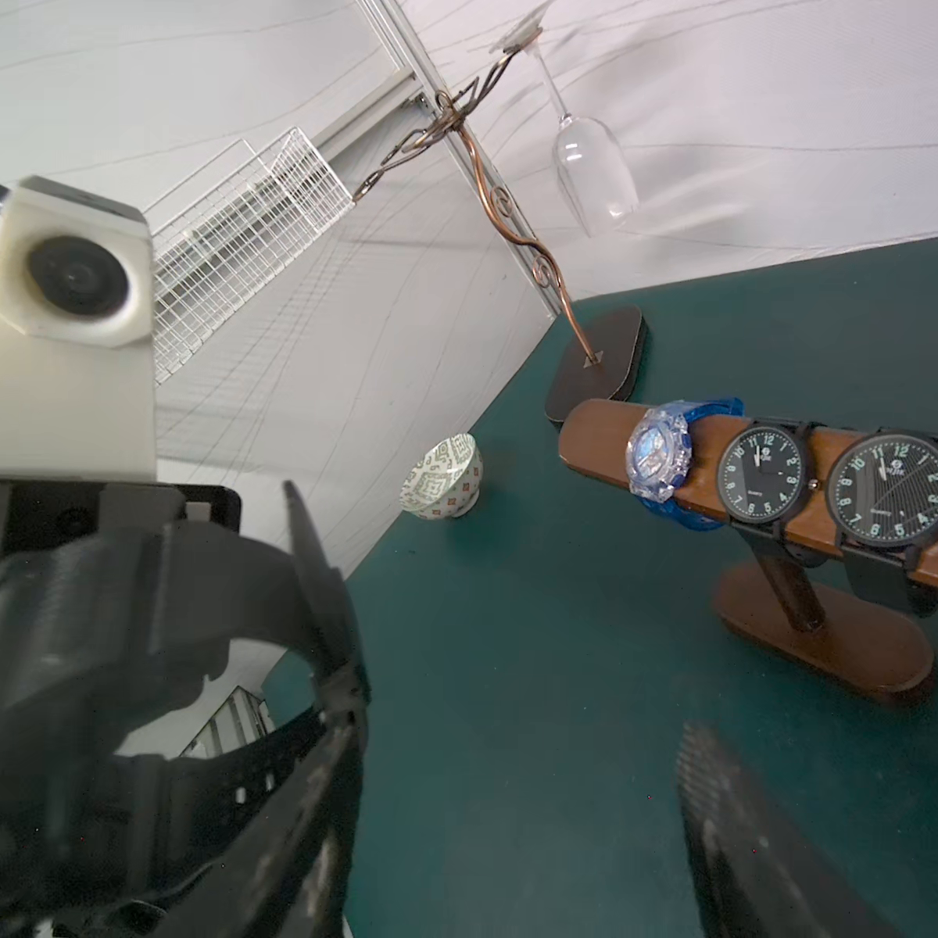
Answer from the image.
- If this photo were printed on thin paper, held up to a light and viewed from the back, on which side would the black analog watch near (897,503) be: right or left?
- left
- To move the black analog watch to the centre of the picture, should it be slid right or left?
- left
